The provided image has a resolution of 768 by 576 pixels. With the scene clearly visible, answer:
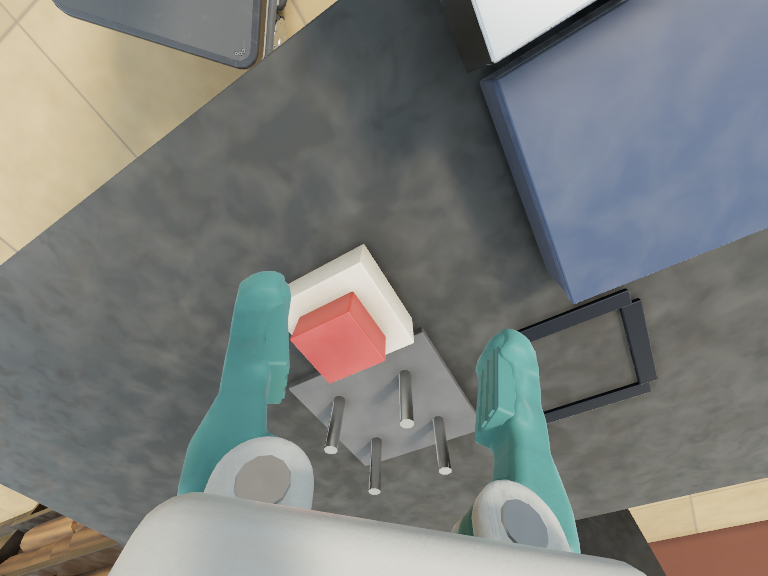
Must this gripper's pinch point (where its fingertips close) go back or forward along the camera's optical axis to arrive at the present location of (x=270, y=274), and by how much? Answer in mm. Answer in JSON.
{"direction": "back", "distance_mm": 17}

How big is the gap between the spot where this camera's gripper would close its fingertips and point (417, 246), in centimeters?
22.7

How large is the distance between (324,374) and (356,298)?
8.3 centimetres

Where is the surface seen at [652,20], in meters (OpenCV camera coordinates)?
(0.162, -0.162, 0.197)

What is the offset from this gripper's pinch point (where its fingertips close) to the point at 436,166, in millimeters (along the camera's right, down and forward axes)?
(46, -125, 177)

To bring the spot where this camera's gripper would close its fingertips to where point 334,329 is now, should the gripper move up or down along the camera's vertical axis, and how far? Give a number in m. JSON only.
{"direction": "down", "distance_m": 0.024}

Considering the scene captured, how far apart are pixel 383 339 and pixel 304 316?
8.3cm

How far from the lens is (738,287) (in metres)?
0.356

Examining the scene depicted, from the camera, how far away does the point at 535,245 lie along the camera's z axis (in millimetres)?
337

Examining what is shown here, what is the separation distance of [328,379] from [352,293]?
9.1 centimetres

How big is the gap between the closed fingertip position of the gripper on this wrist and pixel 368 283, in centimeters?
19.1

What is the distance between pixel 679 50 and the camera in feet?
0.669

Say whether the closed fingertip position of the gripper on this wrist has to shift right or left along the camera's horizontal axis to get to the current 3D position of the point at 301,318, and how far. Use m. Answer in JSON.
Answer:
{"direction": "left", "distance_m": 0.085}

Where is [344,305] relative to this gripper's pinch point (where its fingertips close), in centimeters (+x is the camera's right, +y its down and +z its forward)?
(-3.8, 0.3, 17.6)

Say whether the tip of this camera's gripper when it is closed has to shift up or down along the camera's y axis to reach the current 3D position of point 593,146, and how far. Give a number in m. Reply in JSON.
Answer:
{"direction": "up", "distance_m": 0.114}

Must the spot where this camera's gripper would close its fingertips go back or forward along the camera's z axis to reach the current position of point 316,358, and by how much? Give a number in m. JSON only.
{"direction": "forward", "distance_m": 0.190}

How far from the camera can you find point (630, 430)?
0.481 m

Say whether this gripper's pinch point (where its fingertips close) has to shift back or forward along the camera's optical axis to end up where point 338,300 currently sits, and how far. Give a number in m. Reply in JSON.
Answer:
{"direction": "forward", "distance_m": 0.192}

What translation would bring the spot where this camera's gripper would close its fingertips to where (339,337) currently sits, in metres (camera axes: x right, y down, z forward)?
(-0.043, 0.032, 0.177)

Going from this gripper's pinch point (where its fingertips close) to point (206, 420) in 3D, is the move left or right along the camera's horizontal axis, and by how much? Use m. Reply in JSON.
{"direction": "left", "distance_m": 0.038}
